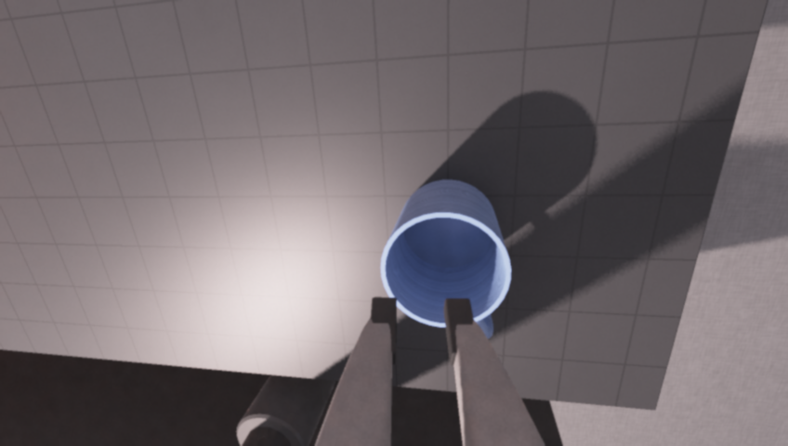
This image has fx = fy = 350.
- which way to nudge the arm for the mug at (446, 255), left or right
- Right.
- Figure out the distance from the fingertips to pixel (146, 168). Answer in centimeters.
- 33.6 cm.
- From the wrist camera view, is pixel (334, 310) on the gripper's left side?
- Yes.
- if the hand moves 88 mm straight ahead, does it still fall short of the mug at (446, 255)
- Yes.
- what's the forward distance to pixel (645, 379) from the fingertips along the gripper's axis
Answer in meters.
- 0.077 m.
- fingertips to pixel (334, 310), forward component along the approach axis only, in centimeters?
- 13.5 cm.
